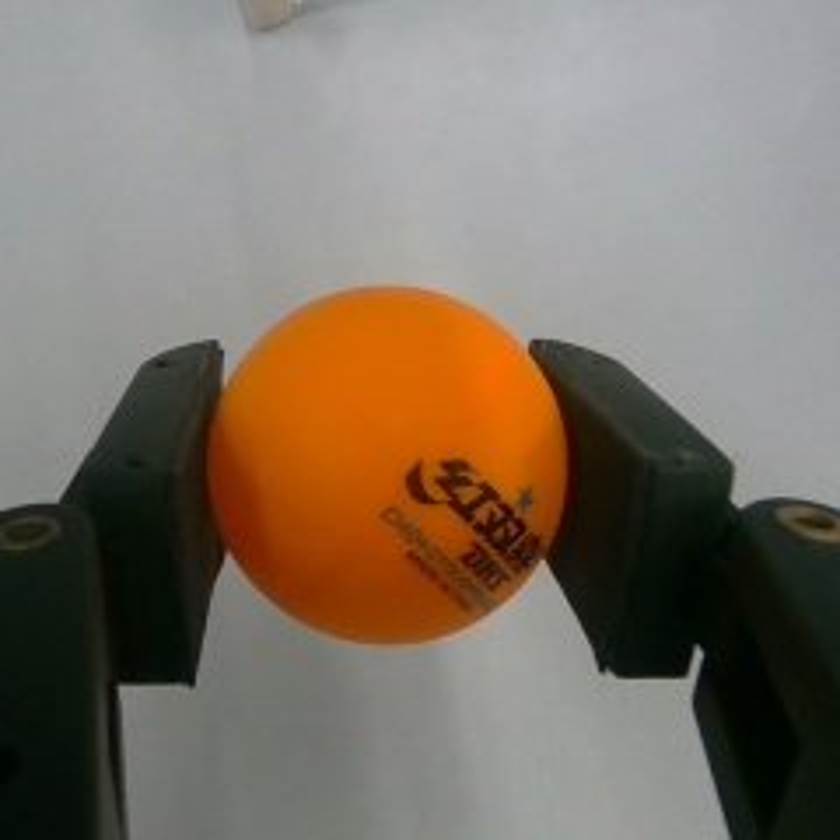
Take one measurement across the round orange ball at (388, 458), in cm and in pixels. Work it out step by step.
True span: about 4.3 cm
Edge pixels: (388, 288), (388, 642)
Apparent span = 642 - 288 = 354 px
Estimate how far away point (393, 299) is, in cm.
9.3
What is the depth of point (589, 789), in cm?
17.4
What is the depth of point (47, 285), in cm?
19.6
